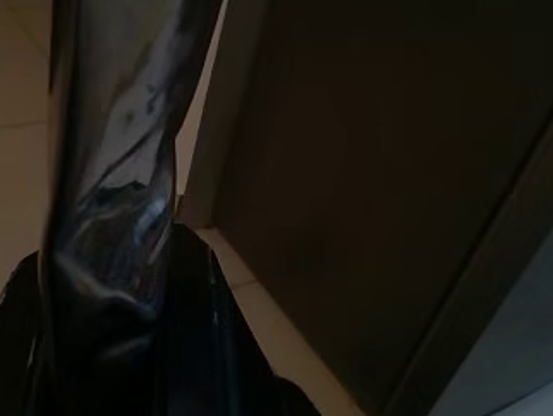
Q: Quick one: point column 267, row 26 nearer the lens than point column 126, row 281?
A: no
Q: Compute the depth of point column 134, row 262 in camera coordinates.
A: 6.7 cm from the camera.
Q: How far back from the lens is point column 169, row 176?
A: That's 6.6 cm.
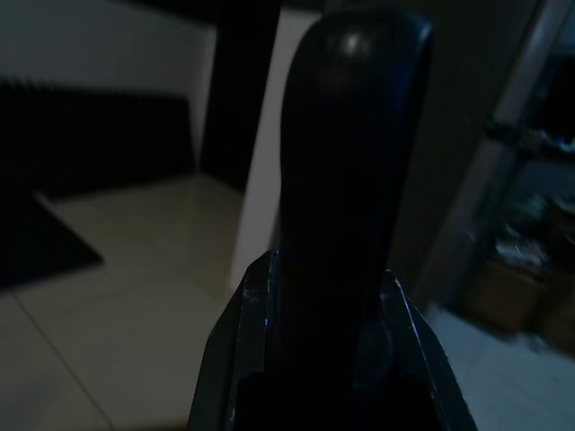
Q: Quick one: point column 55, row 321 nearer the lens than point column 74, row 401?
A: no
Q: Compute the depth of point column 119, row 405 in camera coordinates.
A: 80.2 cm from the camera.
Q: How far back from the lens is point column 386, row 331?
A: That's 6.5 cm.
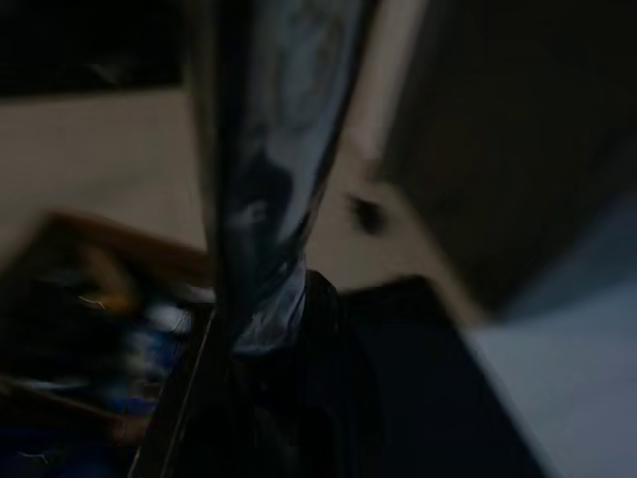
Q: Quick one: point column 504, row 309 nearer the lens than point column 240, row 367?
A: no
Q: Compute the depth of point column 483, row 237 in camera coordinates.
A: 84.5 cm from the camera.
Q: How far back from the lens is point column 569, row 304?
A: That's 93.8 cm.
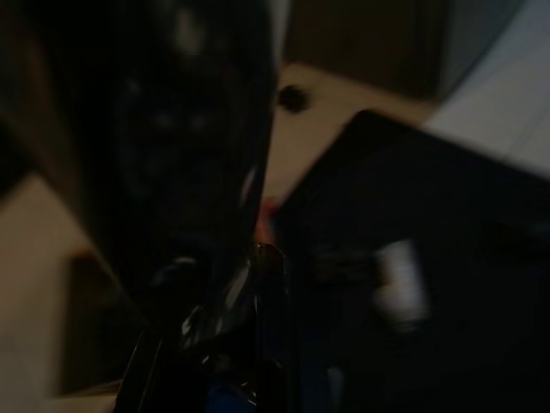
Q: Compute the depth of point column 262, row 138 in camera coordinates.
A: 6.6 cm from the camera.
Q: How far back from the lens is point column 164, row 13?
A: That's 4.5 cm.
